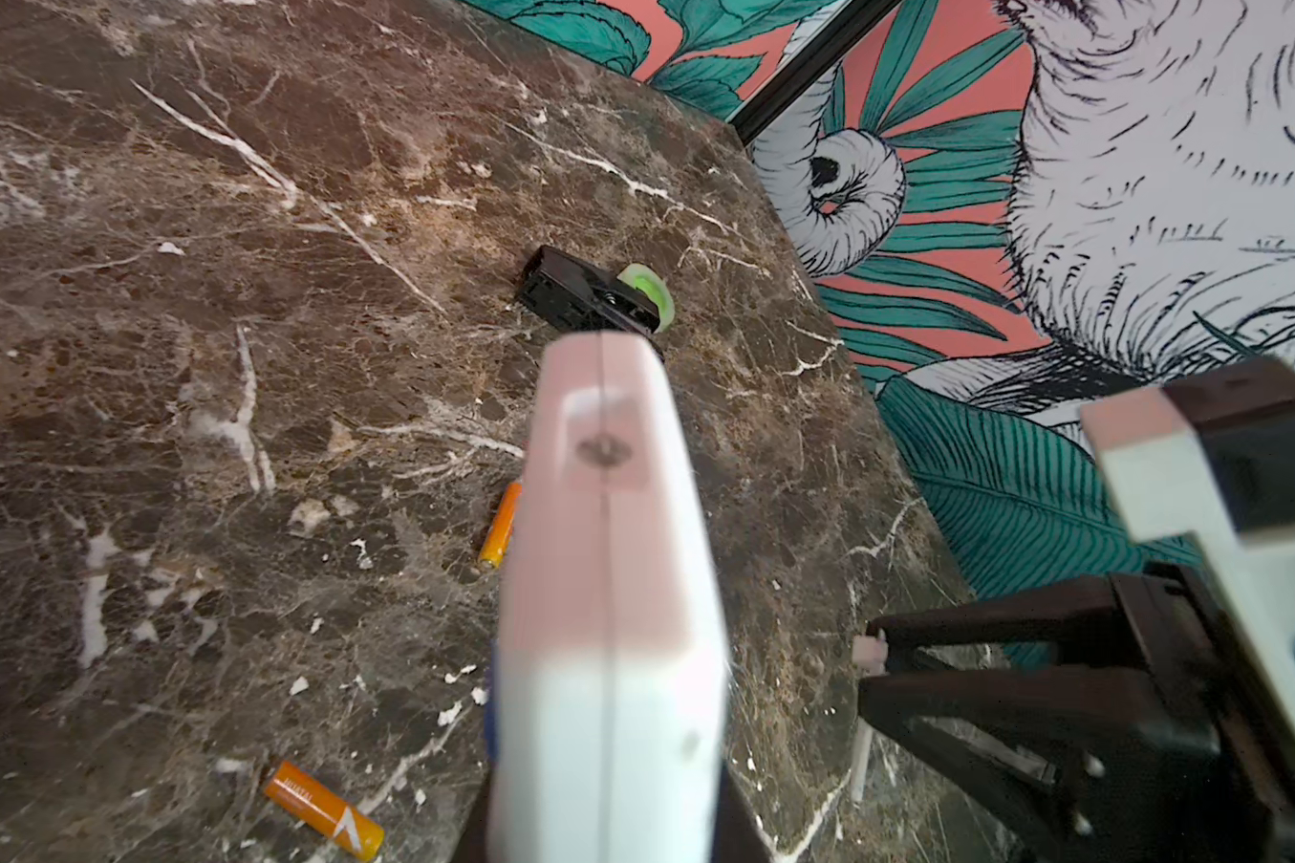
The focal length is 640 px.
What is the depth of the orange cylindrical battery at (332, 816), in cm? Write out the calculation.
True span ≈ 4.3 cm
Endpoints: (273, 775), (378, 848)
Span in pixels = √((378 − 273)² + (848 − 775)²) = 128 px
Depth = focal length × true span ÷ span in pixels = 640 × 4.3 ÷ 128 = 21.5 cm
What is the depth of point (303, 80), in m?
0.368
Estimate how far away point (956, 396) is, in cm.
71.8
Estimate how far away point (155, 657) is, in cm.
20.9
